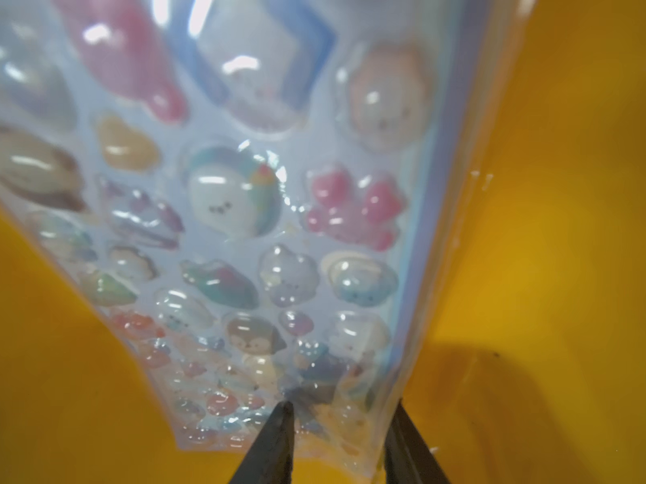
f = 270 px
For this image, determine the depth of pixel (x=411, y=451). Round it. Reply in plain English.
Around 6 centimeters.
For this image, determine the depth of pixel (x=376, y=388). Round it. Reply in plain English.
Around 9 centimeters.
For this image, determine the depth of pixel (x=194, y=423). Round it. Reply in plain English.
Around 12 centimeters.
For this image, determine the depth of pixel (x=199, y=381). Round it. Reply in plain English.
Around 11 centimeters.
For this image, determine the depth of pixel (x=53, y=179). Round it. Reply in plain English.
Around 6 centimeters.
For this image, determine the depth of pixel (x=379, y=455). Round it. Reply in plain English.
Around 10 centimeters.
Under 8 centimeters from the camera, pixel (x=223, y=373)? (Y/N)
N.
